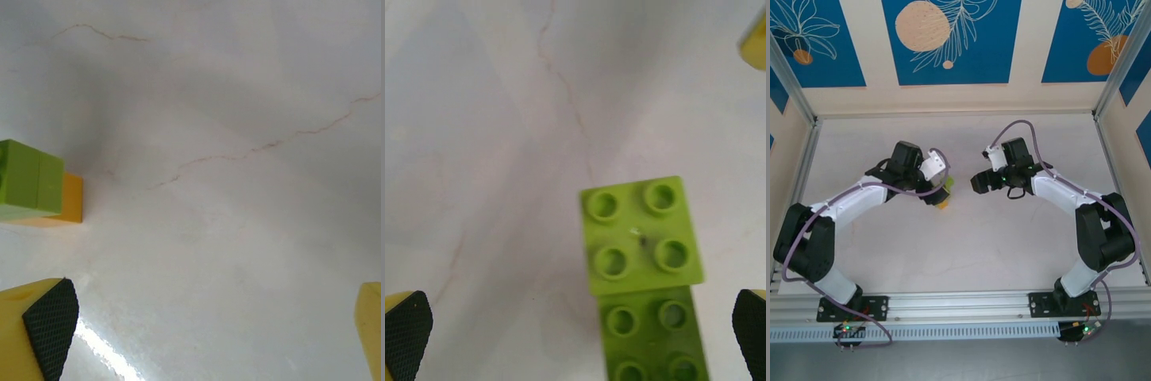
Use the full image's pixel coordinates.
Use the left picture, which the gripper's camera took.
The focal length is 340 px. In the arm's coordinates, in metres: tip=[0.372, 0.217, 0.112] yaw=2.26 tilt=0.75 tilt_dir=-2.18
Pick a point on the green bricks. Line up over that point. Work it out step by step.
Green bricks: at (11, 180)
Where the gripper would land: (258, 279)
Error right in the image ~ -0.105 m
Error up in the image ~ 0.045 m
Image right, in the arm's axes = (cos(yaw), sin(yaw)) = (cos(2.26), sin(2.26)) = (-0.636, 0.772)
Image up, in the arm's axes = (-sin(yaw), cos(yaw)) = (-0.772, -0.636)
Move = error right * image right + error up * image up = -0.105 * (-0.636, 0.772) + 0.045 * (-0.772, -0.636) = (0.032, -0.110) m
New position = tip + move = (0.372, 0.217) + (0.032, -0.110) = (0.404, 0.107) m
Length of the move = sqrt(0.032**2 + (-0.110)**2) = 0.115 m
Already lined up (within 0.02 m)? 0.115 >= 0.02, so no
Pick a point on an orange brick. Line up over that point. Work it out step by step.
Orange brick: at (69, 196)
Where the gripper would land: (258, 279)
Error right in the image ~ -0.118 m
Error up in the image ~ 0.050 m
Image right, in the arm's axes = (cos(yaw), sin(yaw)) = (cos(2.26), sin(2.26)) = (-0.636, 0.772)
Image up, in the arm's axes = (-sin(yaw), cos(yaw)) = (-0.772, -0.636)
Move = error right * image right + error up * image up = -0.118 * (-0.636, 0.772) + 0.050 * (-0.772, -0.636) = (0.036, -0.123) m
New position = tip + move = (0.372, 0.217) + (0.036, -0.123) = (0.408, 0.094) m
Length of the move = sqrt(0.036**2 + (-0.123)**2) = 0.128 m
Already lined up (within 0.02 m)? 0.128 >= 0.02, so no
